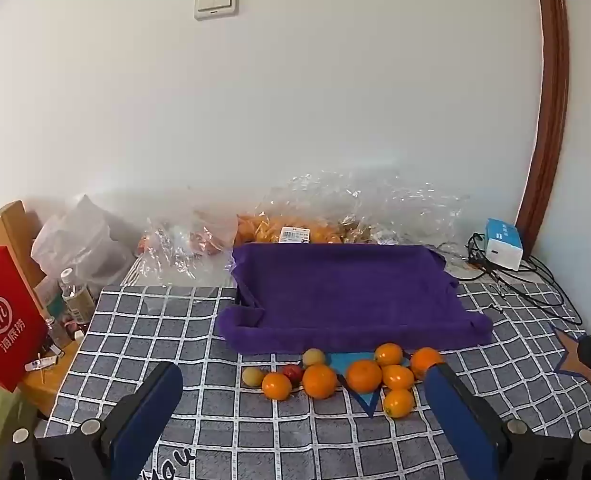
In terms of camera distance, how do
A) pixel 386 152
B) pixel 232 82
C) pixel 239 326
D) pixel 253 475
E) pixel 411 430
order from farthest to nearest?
pixel 386 152
pixel 232 82
pixel 239 326
pixel 411 430
pixel 253 475

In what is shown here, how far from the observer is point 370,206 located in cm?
59.0

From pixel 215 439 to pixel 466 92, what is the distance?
776 millimetres

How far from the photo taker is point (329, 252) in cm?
51.3

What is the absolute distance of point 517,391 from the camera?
0.862ft

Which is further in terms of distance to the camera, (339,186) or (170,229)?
(339,186)

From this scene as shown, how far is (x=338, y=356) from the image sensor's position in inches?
13.45

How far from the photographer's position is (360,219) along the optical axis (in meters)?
0.59

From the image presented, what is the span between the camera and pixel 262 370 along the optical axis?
0.31 m

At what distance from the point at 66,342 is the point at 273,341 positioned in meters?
0.58

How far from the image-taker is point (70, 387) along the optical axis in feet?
0.85

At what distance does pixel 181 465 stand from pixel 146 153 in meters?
0.61

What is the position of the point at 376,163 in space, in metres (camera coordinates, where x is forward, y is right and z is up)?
(0.606, 0.173, 0.171)

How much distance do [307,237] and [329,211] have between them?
0.279 feet

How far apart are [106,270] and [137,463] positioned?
632 millimetres

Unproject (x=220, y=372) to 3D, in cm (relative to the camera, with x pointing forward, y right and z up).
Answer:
(31.2, -9.0, -15.5)

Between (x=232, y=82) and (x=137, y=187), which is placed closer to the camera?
(x=232, y=82)

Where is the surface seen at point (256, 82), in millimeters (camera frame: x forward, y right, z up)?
(532, -79, 324)

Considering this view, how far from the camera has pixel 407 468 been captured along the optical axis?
0.672 ft

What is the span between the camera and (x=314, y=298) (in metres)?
0.43

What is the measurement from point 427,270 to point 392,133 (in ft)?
0.99

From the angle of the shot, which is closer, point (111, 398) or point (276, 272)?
point (111, 398)

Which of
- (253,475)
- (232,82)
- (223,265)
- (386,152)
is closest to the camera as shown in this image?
(253,475)
